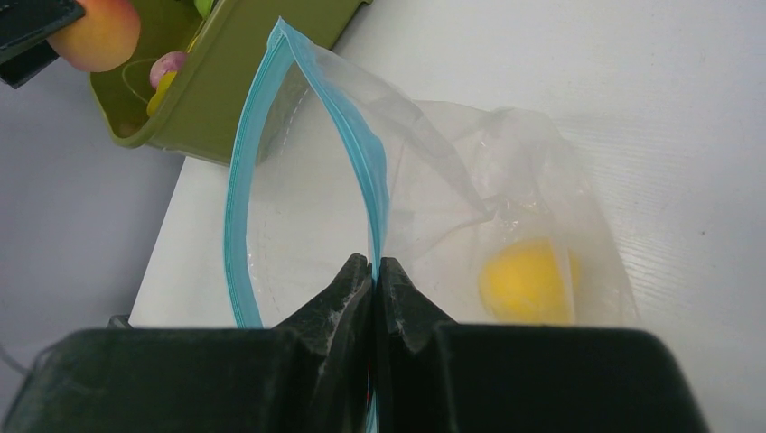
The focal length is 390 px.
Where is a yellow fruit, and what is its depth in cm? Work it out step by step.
Pixel: (524, 280)
Edges: (478, 281), (578, 281)
Size in the image = 578 - 478 = 100 px
Actual size: about 7.6 cm
Depth = focal length * actual size / size in the image = 390 * 7.6 / 100 = 29.6 cm
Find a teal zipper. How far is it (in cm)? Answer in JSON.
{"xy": [366, 163], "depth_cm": 14.1}
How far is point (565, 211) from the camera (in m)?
0.32
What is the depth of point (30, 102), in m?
0.54
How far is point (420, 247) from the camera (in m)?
0.35
